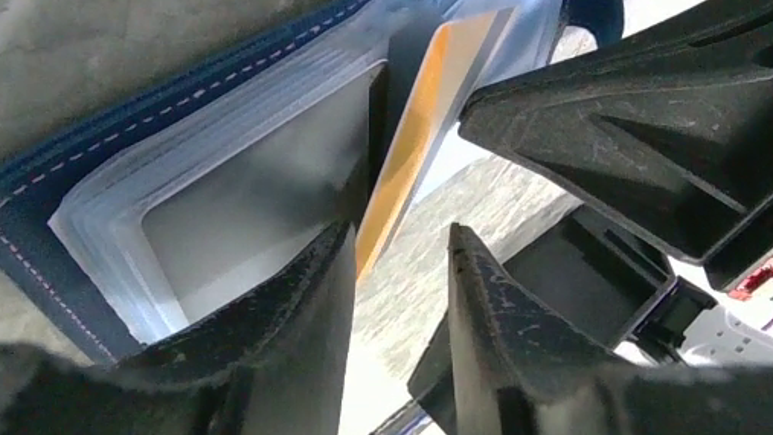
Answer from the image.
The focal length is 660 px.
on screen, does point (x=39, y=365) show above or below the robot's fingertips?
below

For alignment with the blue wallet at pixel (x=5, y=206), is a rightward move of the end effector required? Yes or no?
no

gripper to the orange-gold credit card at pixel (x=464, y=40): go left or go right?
right

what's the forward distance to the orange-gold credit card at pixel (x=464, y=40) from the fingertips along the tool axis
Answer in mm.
34 millimeters

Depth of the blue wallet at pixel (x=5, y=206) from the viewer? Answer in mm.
98 millimeters

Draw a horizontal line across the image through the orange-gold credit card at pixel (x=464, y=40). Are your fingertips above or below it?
below

